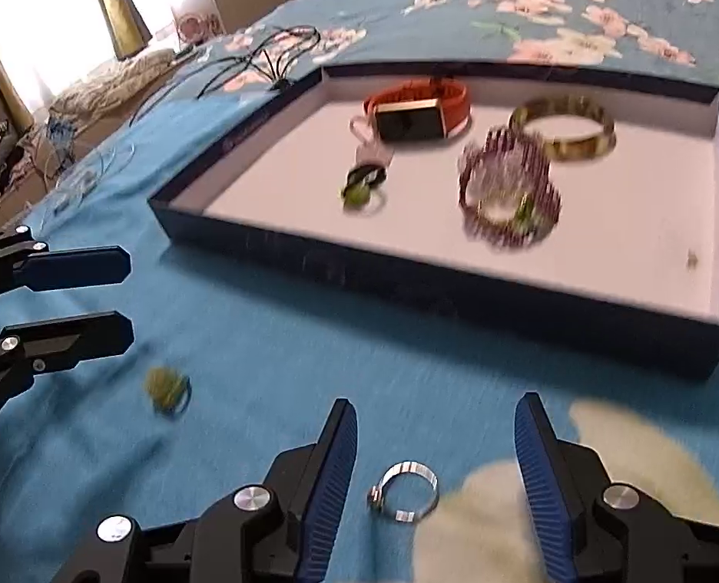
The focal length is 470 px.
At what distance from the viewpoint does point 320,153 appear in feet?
0.991

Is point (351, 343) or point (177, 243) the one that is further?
point (177, 243)

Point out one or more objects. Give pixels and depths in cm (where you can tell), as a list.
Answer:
- orange watch [420, 113]: 26.1 cm
- green-stone ring [362, 190]
- green ring [167, 386]
- dark blue tray [432, 275]: 16.1 cm
- tortoise bangle [566, 129]
- silver ring [405, 489]

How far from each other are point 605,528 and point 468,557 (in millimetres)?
61

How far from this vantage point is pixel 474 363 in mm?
161

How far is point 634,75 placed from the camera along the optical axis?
0.223m

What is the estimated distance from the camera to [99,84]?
1847 millimetres

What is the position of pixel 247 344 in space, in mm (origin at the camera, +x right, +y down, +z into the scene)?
(-49, 23, 202)

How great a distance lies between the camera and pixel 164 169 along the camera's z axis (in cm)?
36.1

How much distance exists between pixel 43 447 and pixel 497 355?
0.224 meters

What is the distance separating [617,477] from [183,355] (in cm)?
18.5

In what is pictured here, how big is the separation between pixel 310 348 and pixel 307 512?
0.111 m

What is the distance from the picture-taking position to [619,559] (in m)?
0.060

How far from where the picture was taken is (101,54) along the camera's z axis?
6.833 ft

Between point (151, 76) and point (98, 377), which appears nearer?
point (98, 377)

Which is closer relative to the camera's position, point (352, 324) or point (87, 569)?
point (87, 569)

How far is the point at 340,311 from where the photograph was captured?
0.652 feet

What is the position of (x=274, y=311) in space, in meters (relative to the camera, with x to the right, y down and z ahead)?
(-0.038, 0.009, 0.211)
